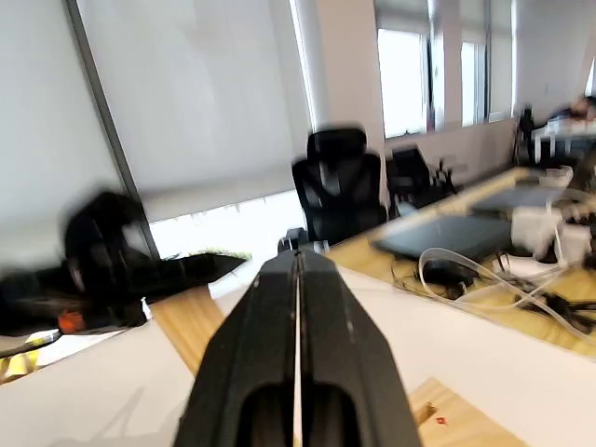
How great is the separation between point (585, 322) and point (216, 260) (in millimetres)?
535

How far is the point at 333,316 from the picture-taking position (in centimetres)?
6.6

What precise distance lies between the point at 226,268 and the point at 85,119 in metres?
1.395

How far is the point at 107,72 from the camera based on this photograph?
1250mm

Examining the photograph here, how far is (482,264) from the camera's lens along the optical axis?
1.986 feet

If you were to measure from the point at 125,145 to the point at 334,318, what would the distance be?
5.158ft

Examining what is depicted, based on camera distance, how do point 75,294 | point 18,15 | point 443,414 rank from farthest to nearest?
point 18,15, point 443,414, point 75,294

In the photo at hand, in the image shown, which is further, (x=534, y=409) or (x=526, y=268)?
(x=526, y=268)

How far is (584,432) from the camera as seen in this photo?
26.8 cm

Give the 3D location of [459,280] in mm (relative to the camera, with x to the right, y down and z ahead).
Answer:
(307, 77, 537)

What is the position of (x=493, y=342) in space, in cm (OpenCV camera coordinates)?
(27.9, 14.6, 40.5)

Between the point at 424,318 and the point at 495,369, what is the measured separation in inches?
4.90

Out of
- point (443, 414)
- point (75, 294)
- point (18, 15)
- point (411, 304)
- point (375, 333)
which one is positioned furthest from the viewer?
point (18, 15)

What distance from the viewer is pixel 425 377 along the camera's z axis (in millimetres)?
366

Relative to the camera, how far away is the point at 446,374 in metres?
0.365

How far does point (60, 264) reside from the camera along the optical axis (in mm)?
211

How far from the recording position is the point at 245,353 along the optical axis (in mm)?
60

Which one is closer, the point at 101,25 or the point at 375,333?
the point at 375,333

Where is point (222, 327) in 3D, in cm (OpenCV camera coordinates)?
(-1.7, 2.0, 6.5)

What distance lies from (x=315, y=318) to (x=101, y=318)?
22.4cm

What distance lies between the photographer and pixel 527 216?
1.917 ft

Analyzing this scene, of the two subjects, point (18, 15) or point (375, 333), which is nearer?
point (375, 333)

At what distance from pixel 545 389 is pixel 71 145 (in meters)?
1.630
